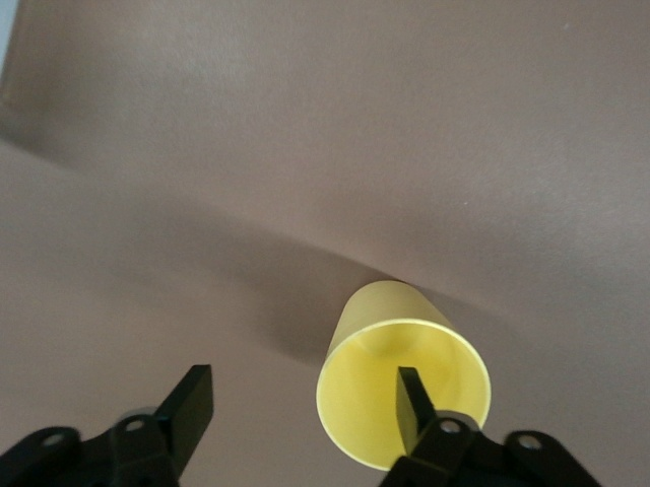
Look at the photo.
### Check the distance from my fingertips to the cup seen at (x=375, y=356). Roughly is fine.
Distance from the claw tips to the cup seen at (x=375, y=356) is estimated at 9 cm.

